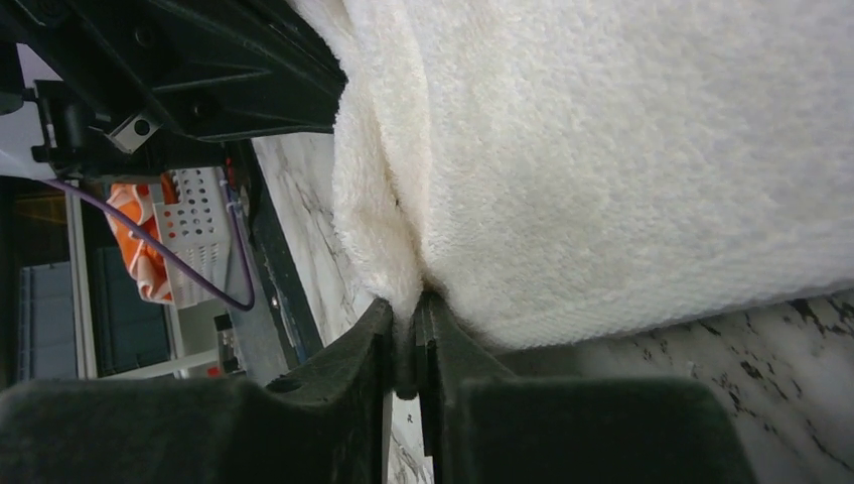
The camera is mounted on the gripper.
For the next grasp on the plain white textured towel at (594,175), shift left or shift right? Right, judging by the image.
